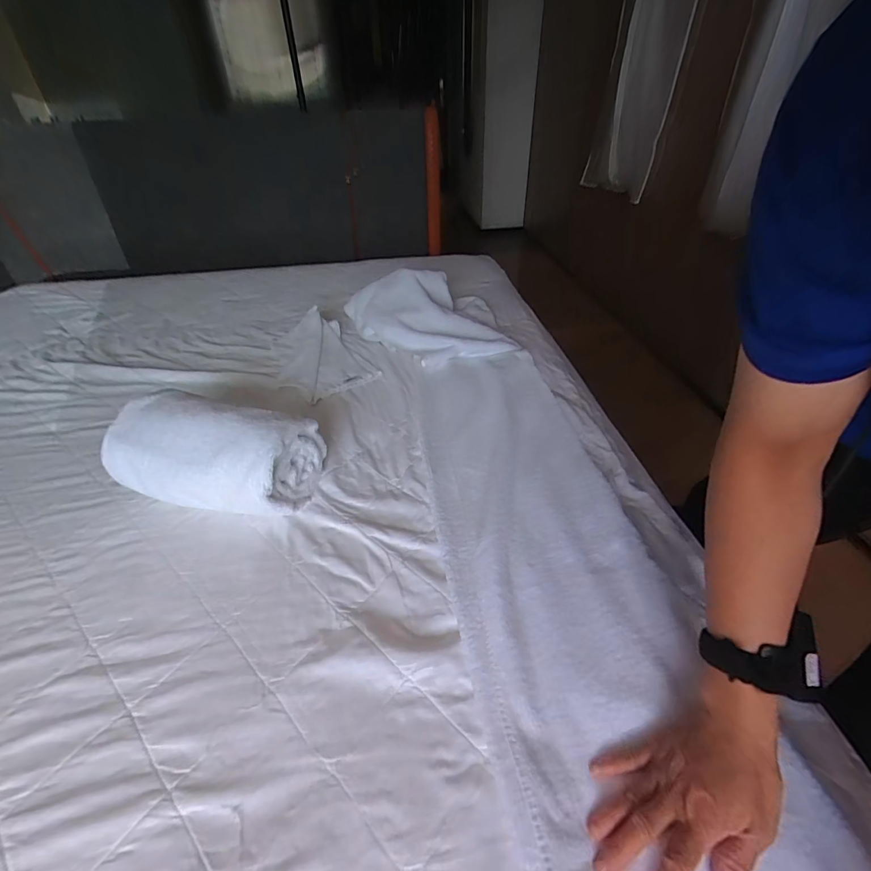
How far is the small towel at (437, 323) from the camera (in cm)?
98.1
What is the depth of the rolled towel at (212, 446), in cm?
63.6
